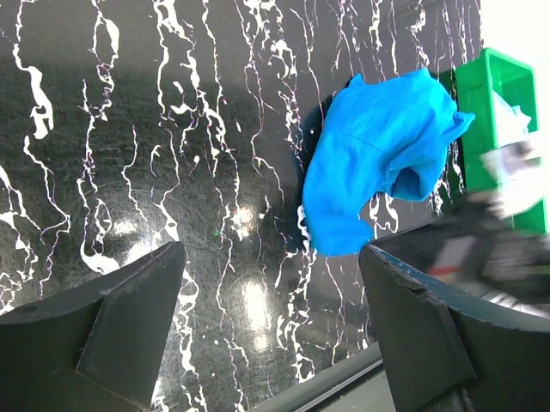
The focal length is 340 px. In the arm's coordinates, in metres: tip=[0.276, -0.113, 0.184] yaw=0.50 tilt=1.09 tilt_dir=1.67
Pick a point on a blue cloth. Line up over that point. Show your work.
Blue cloth: pixel (388, 130)
Spot straight below the gripper: (152, 245)
Error right in the image ≈ 0.221 m
Error up in the image ≈ 0.124 m
Image right, in the arm's axes = (cos(yaw), sin(yaw)) = (cos(0.50), sin(0.50)) = (0.878, 0.479)
Image up, in the arm's axes = (-sin(yaw), cos(yaw)) = (-0.479, 0.878)
Move = error right * image right + error up * image up = 0.221 * (0.878, 0.479) + 0.124 * (-0.479, 0.878) = (0.135, 0.215) m
New position = tip + move = (0.276, -0.113) + (0.135, 0.215) = (0.411, 0.102) m
Distance to move = sqrt(0.135^2 + 0.215^2) = 0.254 m
Lined up to begin with (within 0.02 m)? 0.254 >= 0.02, so no
